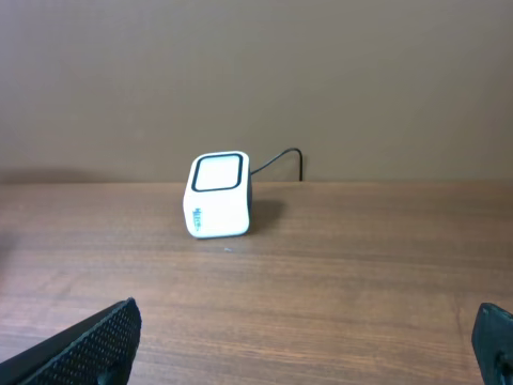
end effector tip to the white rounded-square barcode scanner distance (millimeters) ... 408
